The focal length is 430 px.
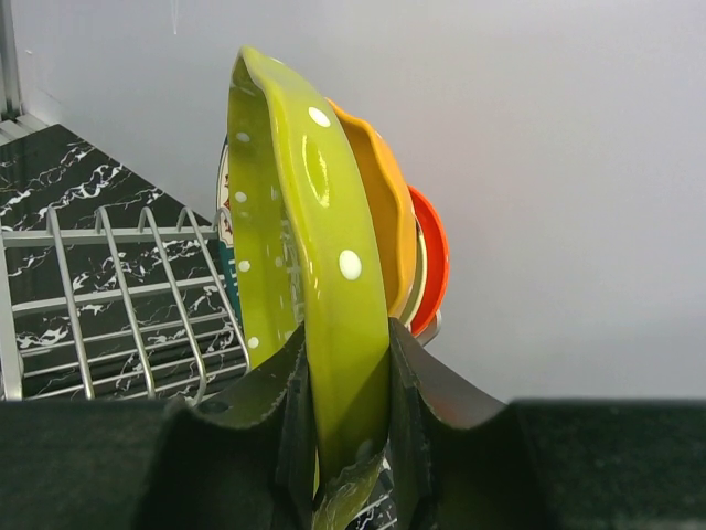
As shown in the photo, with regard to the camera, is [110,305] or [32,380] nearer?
[32,380]

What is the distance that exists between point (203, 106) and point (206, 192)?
0.13 meters

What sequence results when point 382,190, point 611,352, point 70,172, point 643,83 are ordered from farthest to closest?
point 70,172
point 611,352
point 643,83
point 382,190

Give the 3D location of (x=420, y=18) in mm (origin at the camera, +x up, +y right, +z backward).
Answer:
(231, 58, -394)

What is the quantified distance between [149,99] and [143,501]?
622 millimetres

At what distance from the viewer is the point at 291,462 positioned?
0.08 metres

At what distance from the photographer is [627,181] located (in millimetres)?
420

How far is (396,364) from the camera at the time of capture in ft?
0.33

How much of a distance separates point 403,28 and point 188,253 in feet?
1.29

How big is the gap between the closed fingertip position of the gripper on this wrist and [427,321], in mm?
216

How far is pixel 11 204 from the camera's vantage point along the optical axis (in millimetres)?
518

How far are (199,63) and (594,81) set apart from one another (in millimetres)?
415

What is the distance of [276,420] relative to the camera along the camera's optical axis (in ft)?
0.21

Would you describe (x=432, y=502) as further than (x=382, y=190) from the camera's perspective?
No

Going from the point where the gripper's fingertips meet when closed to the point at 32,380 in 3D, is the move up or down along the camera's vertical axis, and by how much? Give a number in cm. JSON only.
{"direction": "down", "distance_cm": 8.8}

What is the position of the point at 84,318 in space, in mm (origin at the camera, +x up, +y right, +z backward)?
(-54, -303, -475)

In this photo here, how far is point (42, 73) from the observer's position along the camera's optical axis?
58.5 cm

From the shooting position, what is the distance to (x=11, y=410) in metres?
0.03

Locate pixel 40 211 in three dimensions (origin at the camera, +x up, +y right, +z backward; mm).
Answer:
(72, -394, -530)

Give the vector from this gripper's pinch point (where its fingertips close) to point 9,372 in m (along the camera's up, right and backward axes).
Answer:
(-0.030, -0.164, -0.054)

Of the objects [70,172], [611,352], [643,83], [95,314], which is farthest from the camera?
[70,172]

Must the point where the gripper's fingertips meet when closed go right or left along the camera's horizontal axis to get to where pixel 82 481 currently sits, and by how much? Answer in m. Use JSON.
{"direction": "left", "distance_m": 0.018}

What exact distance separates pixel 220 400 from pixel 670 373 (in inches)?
24.81

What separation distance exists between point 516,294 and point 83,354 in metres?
0.47

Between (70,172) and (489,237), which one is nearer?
(489,237)

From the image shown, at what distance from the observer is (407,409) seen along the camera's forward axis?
8.2 centimetres

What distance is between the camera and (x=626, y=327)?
51.9 centimetres
